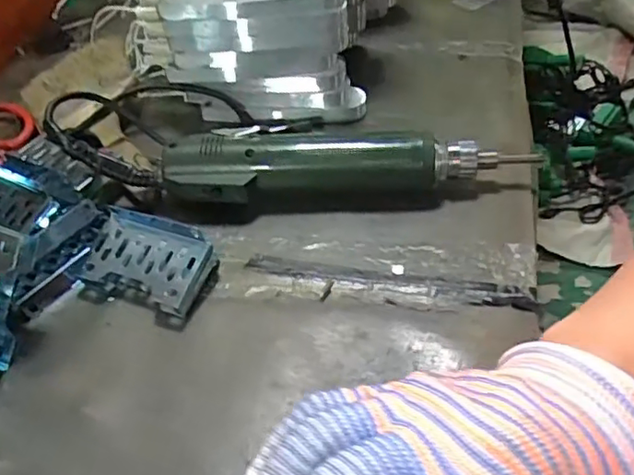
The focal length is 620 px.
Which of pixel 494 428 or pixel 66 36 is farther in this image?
pixel 66 36

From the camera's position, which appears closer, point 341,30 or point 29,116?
point 341,30

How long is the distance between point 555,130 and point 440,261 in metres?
1.301

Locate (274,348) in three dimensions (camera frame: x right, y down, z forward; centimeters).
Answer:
(-2.3, 6.1, 34.1)

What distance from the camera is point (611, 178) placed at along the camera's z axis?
1.481 metres

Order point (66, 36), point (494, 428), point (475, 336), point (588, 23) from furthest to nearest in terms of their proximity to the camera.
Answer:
point (588, 23) > point (66, 36) > point (475, 336) > point (494, 428)

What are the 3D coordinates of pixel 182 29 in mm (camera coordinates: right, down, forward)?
(-99, -154, 459)

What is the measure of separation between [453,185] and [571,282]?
99.8cm

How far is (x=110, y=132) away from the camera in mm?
480

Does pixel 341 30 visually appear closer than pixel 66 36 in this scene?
Yes

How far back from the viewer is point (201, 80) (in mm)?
484

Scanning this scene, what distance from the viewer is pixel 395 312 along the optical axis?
1.161 ft

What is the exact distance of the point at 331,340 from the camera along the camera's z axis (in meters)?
0.342

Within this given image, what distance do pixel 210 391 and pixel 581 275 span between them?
1163mm

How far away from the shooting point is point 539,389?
0.646 feet

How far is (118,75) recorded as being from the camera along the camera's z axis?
1.684 ft

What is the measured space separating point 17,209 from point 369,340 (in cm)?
25.8

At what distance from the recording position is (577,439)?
0.178 metres

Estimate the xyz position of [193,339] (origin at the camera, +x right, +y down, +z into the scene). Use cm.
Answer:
(-7.0, 5.8, 35.2)

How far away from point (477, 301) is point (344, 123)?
199mm

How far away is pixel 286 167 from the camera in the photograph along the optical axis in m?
0.409

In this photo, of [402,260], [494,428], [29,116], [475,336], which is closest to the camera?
[494,428]

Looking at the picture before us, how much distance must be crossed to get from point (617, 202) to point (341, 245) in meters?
1.257
